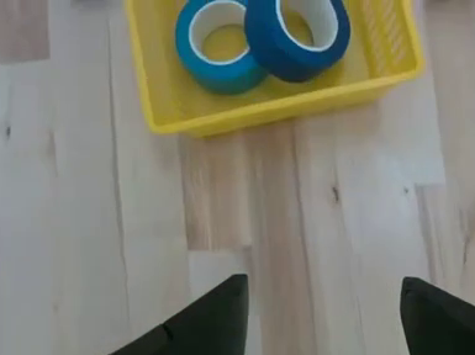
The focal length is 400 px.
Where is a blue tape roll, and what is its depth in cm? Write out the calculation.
Location: (294, 61)
Edge pixels: (248, 41), (348, 41)
Span in pixels = 348 - 248 = 100 px
True span ≈ 6.1 cm
Distance from the camera = focal length × true span / span in pixels = 400 × 6.1 / 100 = 24.4 cm
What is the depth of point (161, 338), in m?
0.069
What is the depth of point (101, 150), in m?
0.271
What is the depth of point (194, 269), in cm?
26.3
